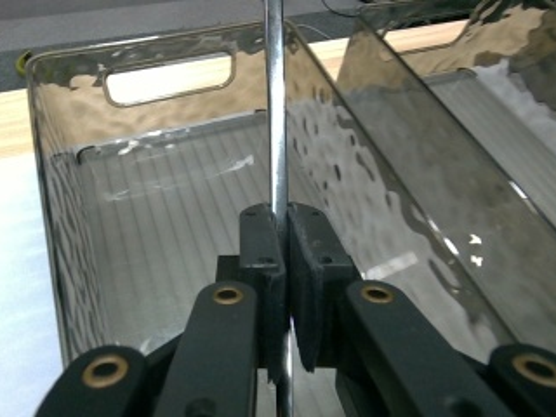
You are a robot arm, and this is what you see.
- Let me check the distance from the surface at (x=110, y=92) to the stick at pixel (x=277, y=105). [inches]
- 6.7 inches
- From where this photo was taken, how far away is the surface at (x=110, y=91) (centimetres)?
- 23.4 centimetres
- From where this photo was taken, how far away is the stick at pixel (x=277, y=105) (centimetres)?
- 11.0 centimetres
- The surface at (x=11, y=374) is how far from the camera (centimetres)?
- 17.4 centimetres
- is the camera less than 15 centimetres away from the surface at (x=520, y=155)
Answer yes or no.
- no
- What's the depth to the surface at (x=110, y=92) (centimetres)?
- 23.5 centimetres
